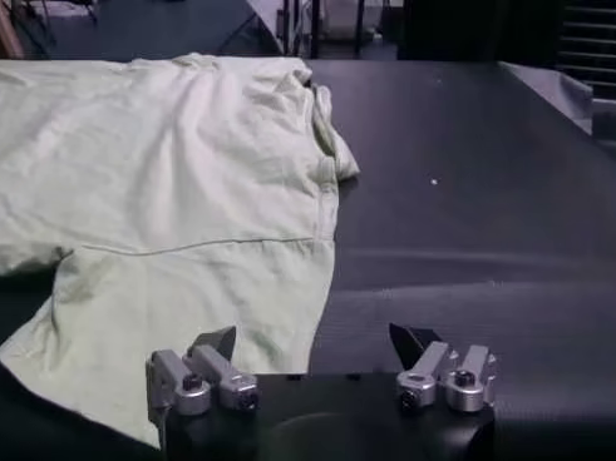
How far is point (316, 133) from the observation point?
447 millimetres

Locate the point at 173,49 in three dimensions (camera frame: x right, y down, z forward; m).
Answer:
(-1.088, -1.465, 3.315)

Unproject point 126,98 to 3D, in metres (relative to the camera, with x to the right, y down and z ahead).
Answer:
(-0.228, -0.166, 0.511)

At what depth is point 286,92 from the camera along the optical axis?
526mm

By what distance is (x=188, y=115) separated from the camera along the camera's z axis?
0.48 metres

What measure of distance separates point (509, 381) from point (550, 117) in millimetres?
389

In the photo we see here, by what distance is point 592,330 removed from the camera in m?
0.27

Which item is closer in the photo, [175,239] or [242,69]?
[175,239]

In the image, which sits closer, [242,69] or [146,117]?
[146,117]

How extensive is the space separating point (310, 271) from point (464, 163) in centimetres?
21.8

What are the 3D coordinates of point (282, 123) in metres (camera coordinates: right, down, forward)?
(-0.029, -0.120, 0.466)

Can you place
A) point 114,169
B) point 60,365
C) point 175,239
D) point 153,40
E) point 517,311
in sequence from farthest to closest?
point 153,40 → point 114,169 → point 175,239 → point 517,311 → point 60,365

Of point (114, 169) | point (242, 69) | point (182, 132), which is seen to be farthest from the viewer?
point (242, 69)

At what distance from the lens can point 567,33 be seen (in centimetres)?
97.6

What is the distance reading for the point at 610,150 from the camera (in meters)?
0.44

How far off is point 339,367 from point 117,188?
0.26 metres

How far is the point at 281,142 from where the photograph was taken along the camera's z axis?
0.43 meters

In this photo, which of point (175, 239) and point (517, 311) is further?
point (175, 239)

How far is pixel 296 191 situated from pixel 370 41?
11.746 ft

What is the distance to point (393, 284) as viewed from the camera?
0.949ft

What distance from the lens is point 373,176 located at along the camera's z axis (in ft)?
1.30

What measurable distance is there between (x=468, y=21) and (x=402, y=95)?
42.7 cm

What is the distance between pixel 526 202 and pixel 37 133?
501 mm
